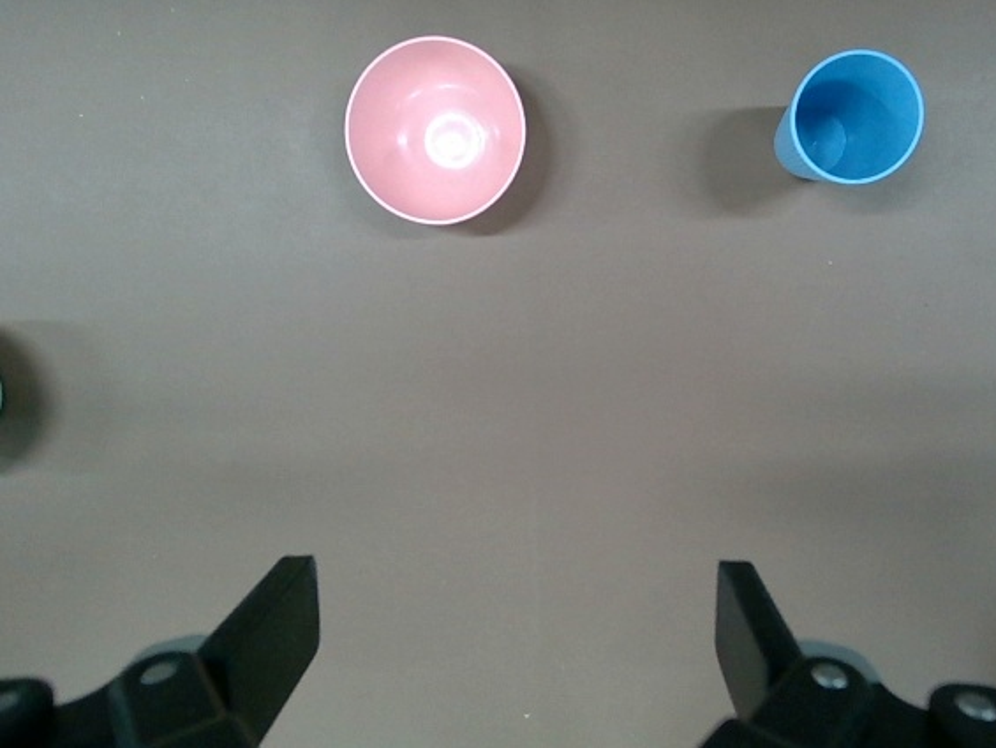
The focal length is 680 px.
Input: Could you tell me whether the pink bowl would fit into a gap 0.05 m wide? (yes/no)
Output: No.
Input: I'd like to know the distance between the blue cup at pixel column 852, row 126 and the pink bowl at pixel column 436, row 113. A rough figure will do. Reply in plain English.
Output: A string stretched from the blue cup at pixel column 852, row 126 to the pink bowl at pixel column 436, row 113 would measure 0.32 m.
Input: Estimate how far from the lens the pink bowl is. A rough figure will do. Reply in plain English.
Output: The pink bowl has a depth from the camera of 0.54 m.
